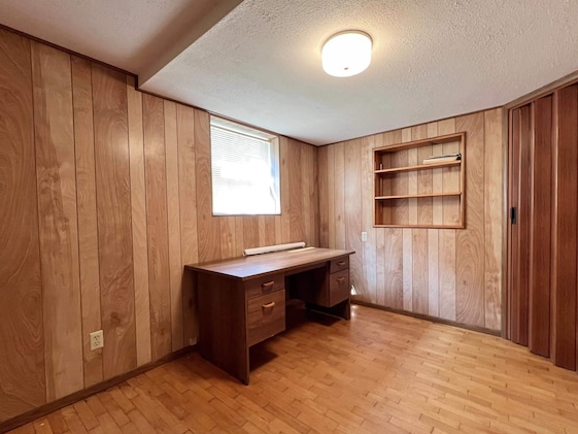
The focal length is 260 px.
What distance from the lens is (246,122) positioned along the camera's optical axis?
267cm

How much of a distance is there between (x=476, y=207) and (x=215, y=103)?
261 centimetres

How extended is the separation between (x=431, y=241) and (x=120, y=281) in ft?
9.47

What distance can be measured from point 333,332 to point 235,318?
1172 mm

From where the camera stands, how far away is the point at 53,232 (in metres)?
1.55

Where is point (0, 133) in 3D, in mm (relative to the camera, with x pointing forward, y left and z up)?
(1409, 1552, 446)

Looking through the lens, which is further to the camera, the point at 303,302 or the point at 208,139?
the point at 303,302

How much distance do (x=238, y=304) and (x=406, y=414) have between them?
120cm

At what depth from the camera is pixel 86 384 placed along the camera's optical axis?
5.36 feet

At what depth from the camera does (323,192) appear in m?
3.63

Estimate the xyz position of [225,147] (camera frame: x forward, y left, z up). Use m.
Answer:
(2.58, 0.64, 0.68)

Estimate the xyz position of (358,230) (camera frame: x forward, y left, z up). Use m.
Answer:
(3.29, -0.89, -0.18)

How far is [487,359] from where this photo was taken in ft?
6.50

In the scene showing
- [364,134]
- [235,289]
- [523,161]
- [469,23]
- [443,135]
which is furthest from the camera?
[364,134]

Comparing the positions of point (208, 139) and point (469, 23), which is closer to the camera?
point (469, 23)

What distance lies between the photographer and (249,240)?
2727 mm

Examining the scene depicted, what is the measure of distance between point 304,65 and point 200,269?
64.3 inches

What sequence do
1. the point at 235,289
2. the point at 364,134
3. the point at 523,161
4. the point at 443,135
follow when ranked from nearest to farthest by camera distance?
the point at 235,289, the point at 523,161, the point at 443,135, the point at 364,134

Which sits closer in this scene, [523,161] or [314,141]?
[523,161]

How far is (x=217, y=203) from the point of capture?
2486 millimetres

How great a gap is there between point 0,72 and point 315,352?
272 centimetres

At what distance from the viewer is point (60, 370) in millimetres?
1546

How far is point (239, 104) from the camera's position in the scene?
7.35ft
